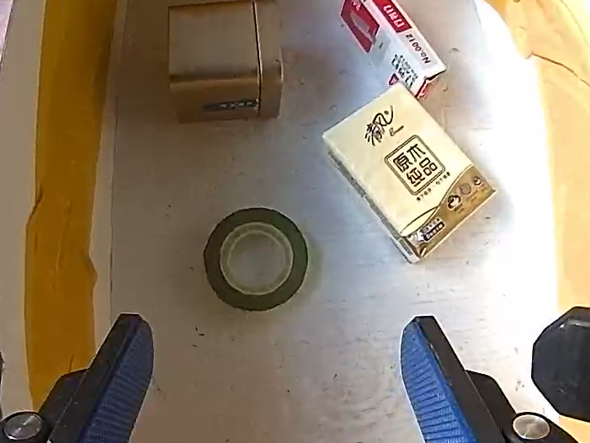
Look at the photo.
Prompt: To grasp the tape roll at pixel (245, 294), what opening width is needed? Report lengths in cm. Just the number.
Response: 5.0

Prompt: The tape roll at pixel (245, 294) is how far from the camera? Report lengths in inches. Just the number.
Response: 9.4

